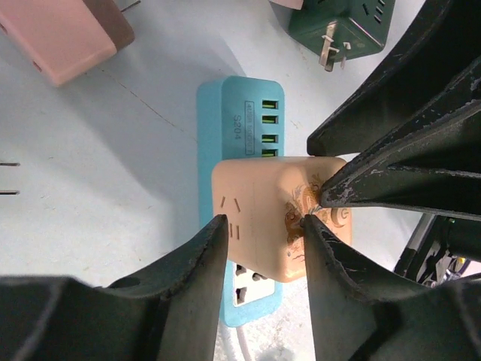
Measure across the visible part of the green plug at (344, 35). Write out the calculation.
Physical size ≈ 7.0 cm
Edges: (291, 35), (387, 35)
Size in pixels = 387 − 291 = 96 px
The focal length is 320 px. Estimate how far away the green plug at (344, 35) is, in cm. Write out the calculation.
Distance from the camera = focal length × physical size / size in pixels = 320 × 7.0 / 96 = 23.3 cm
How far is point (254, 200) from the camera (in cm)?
15.4
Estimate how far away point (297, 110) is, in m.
0.263
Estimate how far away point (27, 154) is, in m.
0.157
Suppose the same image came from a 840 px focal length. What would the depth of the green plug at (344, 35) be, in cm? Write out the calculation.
Distance from the camera = focal length × physical size / size in pixels = 840 × 7.0 / 96 = 61.2 cm
